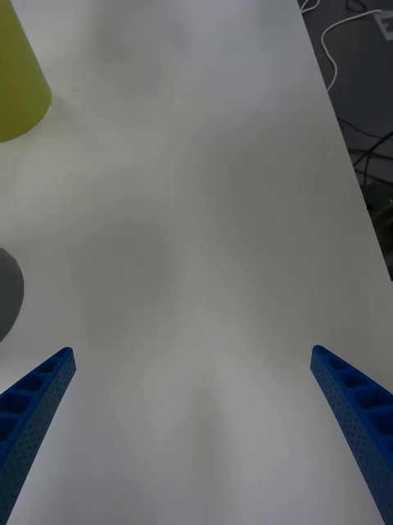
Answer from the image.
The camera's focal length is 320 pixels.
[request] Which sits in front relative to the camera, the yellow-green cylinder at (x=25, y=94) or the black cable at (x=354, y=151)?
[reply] the yellow-green cylinder
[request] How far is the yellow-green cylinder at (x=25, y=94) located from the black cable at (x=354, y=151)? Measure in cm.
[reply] 132.9cm
